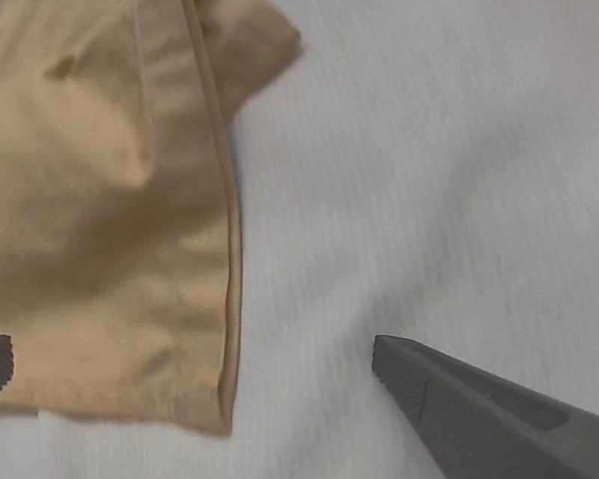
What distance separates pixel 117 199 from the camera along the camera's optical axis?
12.1 cm

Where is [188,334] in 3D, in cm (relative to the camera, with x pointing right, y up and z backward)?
(-3.6, -3.3, -12.8)

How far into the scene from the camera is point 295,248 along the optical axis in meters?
0.12

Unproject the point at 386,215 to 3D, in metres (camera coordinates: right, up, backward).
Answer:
(0.025, 0.006, -0.115)

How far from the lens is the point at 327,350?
0.374 feet

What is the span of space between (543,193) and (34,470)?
0.713ft

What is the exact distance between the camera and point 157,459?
125mm

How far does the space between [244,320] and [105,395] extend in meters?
0.07

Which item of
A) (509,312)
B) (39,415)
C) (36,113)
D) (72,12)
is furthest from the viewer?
(72,12)

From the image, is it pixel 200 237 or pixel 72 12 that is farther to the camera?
pixel 72 12

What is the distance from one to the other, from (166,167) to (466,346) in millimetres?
101

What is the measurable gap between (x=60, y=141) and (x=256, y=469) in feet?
0.42

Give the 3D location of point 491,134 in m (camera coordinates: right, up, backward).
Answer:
(0.057, 0.028, -0.109)

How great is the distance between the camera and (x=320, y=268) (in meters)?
0.12

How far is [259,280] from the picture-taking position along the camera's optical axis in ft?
0.41

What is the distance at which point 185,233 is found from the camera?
0.13 meters

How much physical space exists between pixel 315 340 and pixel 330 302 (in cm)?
1.2

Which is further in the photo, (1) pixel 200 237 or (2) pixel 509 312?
(1) pixel 200 237

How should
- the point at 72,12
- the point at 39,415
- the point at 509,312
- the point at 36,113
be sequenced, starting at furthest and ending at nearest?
1. the point at 72,12
2. the point at 39,415
3. the point at 36,113
4. the point at 509,312

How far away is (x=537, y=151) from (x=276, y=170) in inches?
3.13

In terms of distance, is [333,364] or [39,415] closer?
[333,364]

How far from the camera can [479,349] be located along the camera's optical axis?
0.10 meters

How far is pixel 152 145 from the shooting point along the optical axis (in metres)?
0.12
